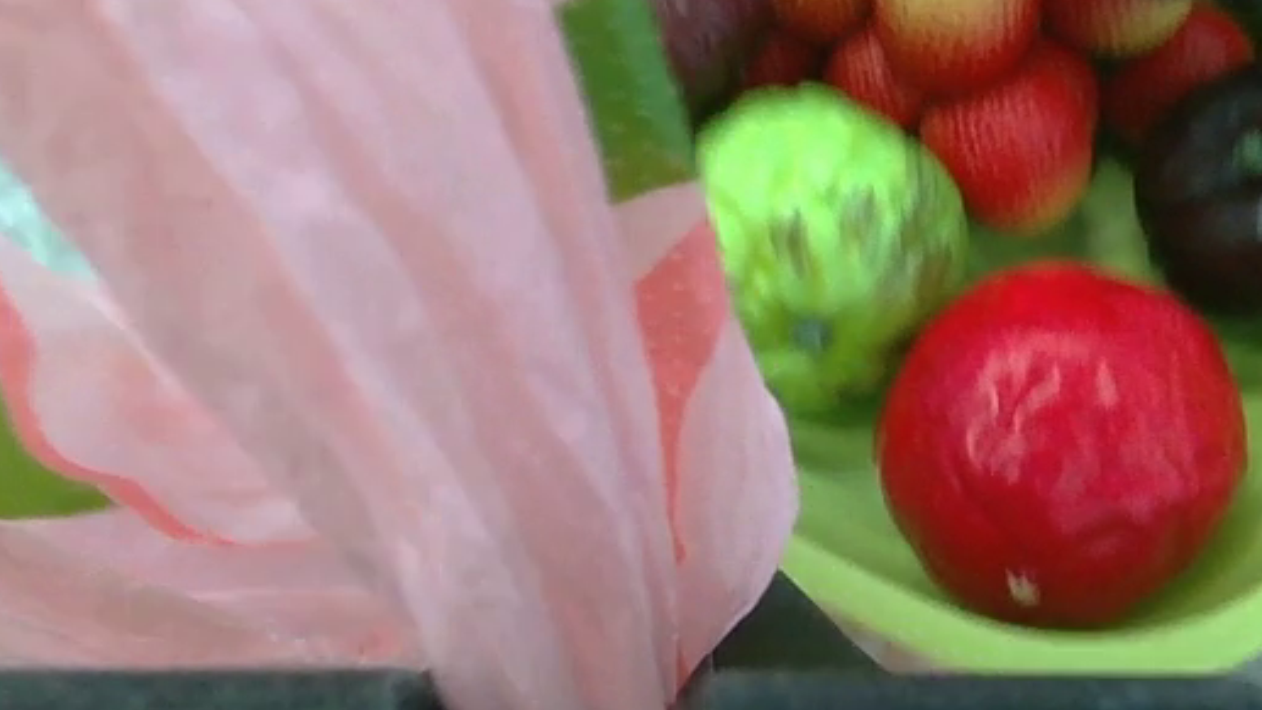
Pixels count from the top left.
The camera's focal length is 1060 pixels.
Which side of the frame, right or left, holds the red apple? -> right
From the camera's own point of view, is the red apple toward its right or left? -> right
